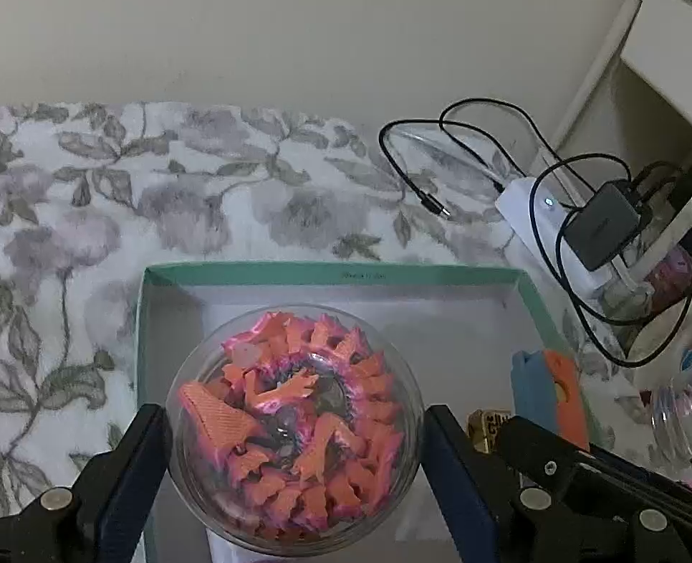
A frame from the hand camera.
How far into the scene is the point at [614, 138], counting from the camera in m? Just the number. 0.518
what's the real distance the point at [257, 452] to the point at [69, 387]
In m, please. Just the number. 0.128
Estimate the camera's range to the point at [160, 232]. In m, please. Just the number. 0.240
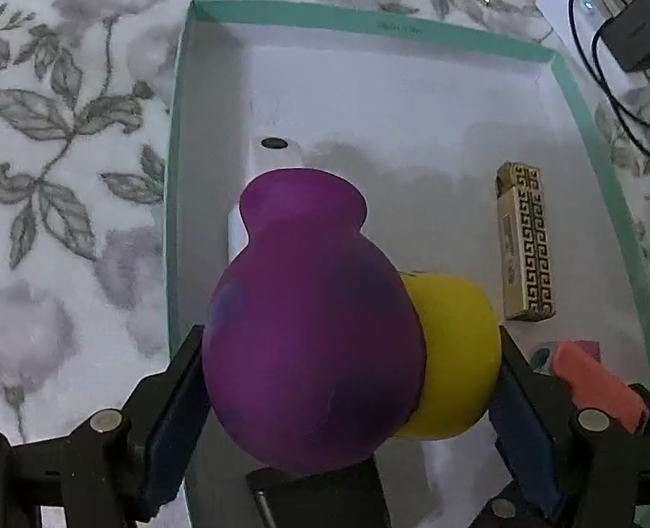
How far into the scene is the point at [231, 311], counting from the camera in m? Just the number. 0.086
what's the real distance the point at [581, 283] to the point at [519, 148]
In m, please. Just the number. 0.086
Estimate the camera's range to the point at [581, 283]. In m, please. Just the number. 0.214
